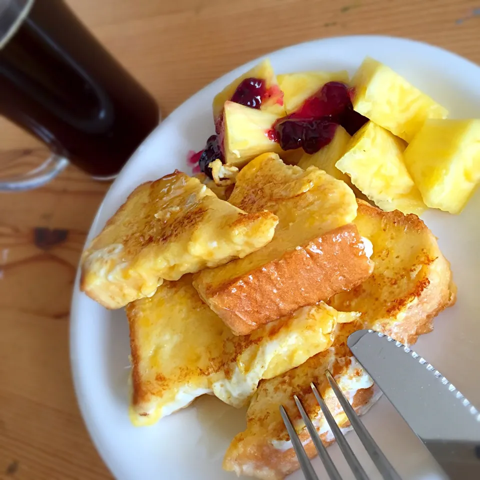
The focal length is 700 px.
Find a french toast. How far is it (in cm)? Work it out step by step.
Pixel: (212, 349)
Edges: (132, 361), (358, 315)
Size in pixels = sqrt((358 - 132)^2 + (361 - 315)^2) = 231 px
Actual size ≈ 10.2 cm
Depth = focal length * actual size / size in pixels = 700 * 10.2 / 231 = 30.9 cm
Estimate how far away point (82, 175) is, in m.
0.44
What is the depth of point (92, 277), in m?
0.32
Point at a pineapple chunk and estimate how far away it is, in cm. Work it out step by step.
Pixel: (392, 100)
Edges: (354, 76), (444, 118)
Size in pixels = sqrt((444 - 354)^2 + (118 - 76)^2) = 99 px
Actual size ≈ 4.6 cm
Depth = focal length * actual size / size in pixels = 700 * 4.6 / 99 = 32.5 cm
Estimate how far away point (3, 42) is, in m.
0.34
